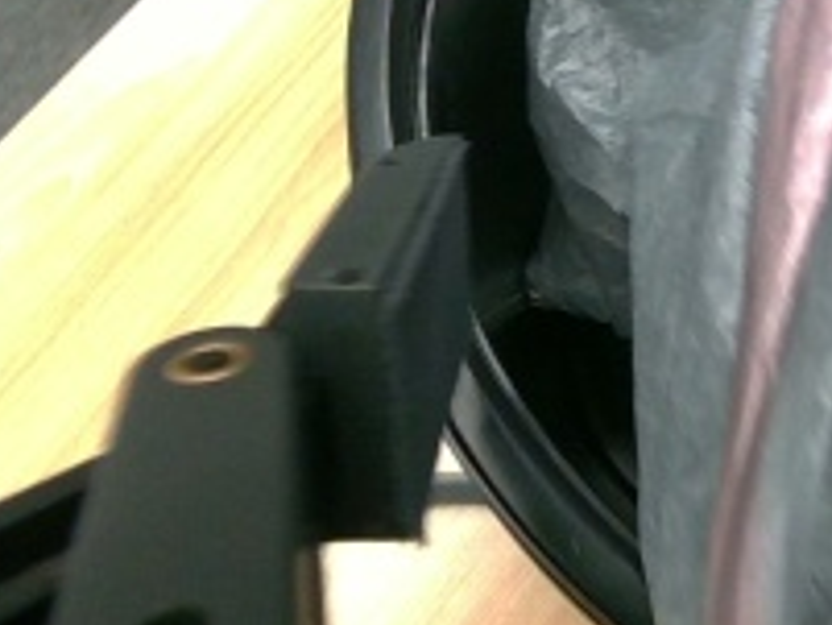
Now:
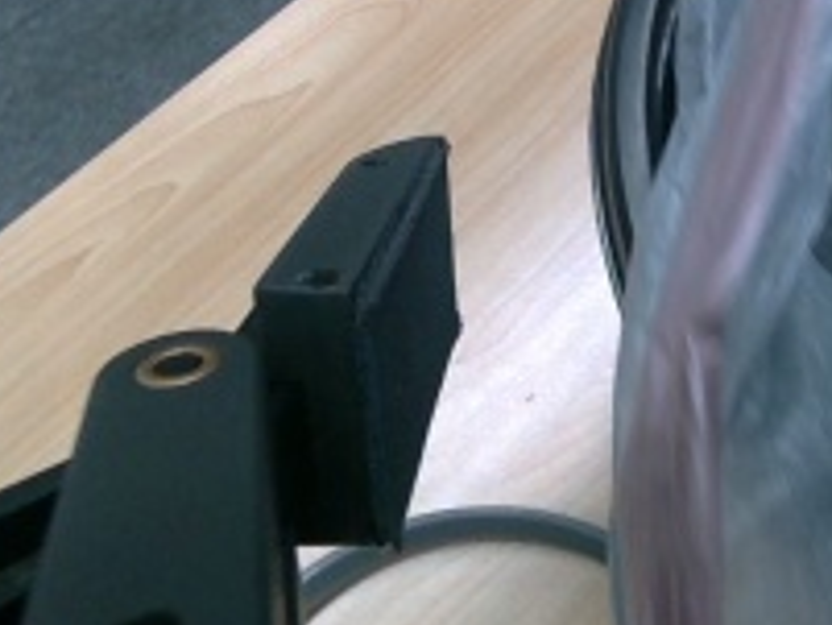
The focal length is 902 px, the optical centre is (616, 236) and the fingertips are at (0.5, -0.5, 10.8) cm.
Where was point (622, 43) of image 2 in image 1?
[364, 24]
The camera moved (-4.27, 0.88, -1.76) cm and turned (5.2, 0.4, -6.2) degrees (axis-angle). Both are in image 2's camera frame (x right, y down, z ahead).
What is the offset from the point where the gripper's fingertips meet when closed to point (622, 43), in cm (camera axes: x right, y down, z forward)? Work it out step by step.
In image 1: (364, 24)
Lens distortion: small
Without the rotation = (364, 24) rotated by (-5.2, -0.4, 6.2) degrees = (381, 83)
Disparity in x = 381 - 622 = -241 px
Pixels from centre = 381 - 616 = -235 px
Depth = (focal length × move right - pixels from centre × move ahead) / disparity = (902 × (-4.27) - (-235) × (-1.76)) / (-241) = (-3851.54 - 413.6) / (-241) = -4265.14 / (-241) = 17.7 cm
Right of the camera = (x - centre x) × depth / focal length = (622 - 616) × 17.7 / 902 = 0.1 cm
Down from the camera = (y - centre y) × depth / focal length = (43 - 236) × 17.7 / 902 = -3.8 cm
From the fingertips = (right, down, depth) - fingertips = (0.1, -3.8, 17.7) - (0.5, -0.5, 10.8) = (-0.4, -3.3, 6.9) cm
Would the fingertips close on that exact spot? no
